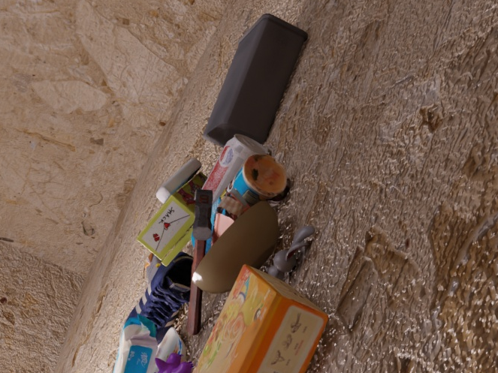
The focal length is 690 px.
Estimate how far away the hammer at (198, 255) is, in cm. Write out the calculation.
Opposite edges: (204, 189), (194, 334)
True size across the line of sight: about 22.3 cm
Size in pixels = sqrt((204 - 194)^2 + (334 - 189)^2) = 145 px
Depth = focal length * true size / size in pixels = 690 * 22.3 / 145 = 106.1 cm
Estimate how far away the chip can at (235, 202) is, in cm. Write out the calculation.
Opposite edges: (204, 239), (288, 180)
True size across the line of sight: about 16.4 cm
Size in pixels = sqrt((288 - 204)^2 + (239 - 180)^2) = 103 px
Depth = focal length * true size / size in pixels = 690 * 16.4 / 103 = 109.9 cm
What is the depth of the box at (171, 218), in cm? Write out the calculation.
Opposite edges: (205, 176), (147, 249)
True size across the line of sight: about 17.9 cm
Size in pixels = sqrt((205 - 147)^2 + (249 - 176)^2) = 93 px
Depth = focal length * true size / size in pixels = 690 * 17.9 / 93 = 132.8 cm
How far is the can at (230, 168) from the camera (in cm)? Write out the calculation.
Opposite edges: (254, 140), (205, 189)
True size across the line of sight: about 12.3 cm
Size in pixels = sqrt((254 - 205)^2 + (189 - 140)^2) = 69 px
Depth = focal length * true size / size in pixels = 690 * 12.3 / 69 = 123.0 cm
